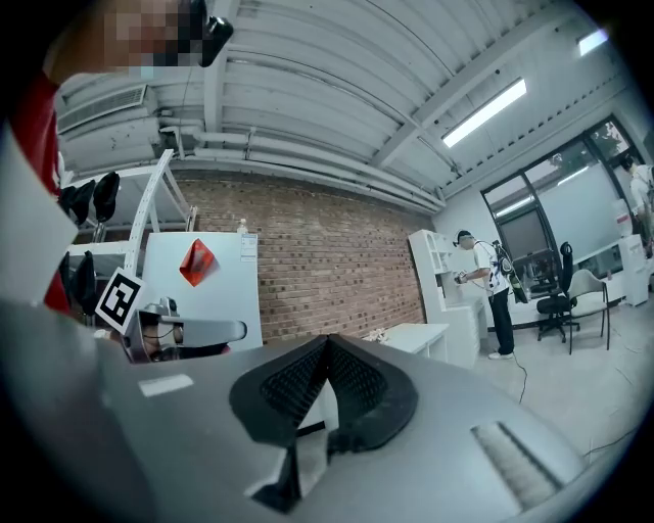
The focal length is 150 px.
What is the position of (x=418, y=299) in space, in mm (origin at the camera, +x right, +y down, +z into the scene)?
(1261, 576, 1976)

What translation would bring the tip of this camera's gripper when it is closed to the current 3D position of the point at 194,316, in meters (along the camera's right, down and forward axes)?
(-0.509, 0.166, 0.355)

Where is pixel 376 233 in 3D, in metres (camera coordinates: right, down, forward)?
(0.623, -0.341, 1.974)

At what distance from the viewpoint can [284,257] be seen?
4.362ft

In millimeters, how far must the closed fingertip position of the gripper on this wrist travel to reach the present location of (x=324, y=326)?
1309

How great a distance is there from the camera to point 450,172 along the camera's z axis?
2.16m

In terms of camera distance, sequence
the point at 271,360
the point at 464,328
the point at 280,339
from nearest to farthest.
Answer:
the point at 271,360 → the point at 280,339 → the point at 464,328

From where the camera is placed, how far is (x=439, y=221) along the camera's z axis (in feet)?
9.18

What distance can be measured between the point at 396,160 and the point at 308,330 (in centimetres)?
249.2

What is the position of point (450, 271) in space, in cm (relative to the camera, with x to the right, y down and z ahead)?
(196.2, 19.5, 213.5)

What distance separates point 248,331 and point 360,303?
3.914 ft

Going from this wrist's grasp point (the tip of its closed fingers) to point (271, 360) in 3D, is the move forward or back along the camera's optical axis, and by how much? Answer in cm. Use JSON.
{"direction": "back", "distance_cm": 3.8}

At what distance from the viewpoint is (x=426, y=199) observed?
8.170 ft

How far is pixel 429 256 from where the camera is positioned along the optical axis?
1.88 m

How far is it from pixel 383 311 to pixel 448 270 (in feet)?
4.64

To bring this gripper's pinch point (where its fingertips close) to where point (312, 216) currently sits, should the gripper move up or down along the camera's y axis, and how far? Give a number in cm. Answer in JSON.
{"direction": "up", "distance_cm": 51.1}

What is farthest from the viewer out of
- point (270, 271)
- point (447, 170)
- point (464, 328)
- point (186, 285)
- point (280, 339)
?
point (447, 170)

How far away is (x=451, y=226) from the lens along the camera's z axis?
2586 millimetres

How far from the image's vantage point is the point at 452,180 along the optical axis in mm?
2379

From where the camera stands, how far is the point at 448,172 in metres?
2.17

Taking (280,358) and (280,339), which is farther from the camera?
(280,339)

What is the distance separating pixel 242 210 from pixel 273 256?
528mm

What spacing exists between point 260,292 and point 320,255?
0.65m

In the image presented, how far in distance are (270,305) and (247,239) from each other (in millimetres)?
701

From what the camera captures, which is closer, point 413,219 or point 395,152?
point 395,152

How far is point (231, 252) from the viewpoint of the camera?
591 mm

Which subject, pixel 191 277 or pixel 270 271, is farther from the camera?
pixel 270 271
